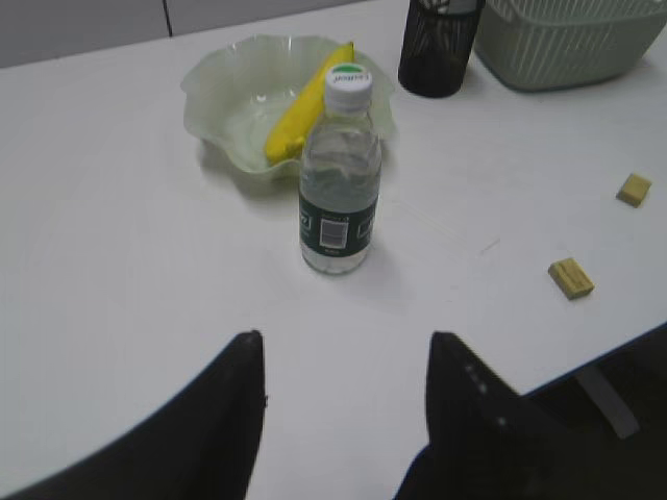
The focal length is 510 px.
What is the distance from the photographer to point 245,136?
1.738ft

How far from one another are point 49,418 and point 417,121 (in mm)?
433

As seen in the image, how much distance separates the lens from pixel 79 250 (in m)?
0.429

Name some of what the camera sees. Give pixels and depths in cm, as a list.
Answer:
- bottle (339, 177): 34.6 cm

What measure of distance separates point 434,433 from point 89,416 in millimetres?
303

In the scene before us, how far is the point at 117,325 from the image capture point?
0.385 metres

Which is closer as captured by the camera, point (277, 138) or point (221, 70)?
point (277, 138)

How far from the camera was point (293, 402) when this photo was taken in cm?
35.3

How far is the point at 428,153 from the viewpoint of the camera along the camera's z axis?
530 mm

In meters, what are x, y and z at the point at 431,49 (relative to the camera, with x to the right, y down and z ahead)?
(0.105, -0.195, 0.552)

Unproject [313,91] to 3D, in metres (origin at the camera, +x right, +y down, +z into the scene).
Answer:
(-0.021, -0.141, 0.514)

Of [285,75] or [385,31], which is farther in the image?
[385,31]

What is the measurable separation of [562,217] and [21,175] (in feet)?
1.656

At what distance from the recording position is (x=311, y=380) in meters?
0.363

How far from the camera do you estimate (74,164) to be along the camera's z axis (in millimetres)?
496

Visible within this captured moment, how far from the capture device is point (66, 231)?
1.448 feet

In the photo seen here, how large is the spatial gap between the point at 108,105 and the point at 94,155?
0.265ft

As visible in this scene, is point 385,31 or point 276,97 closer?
point 276,97
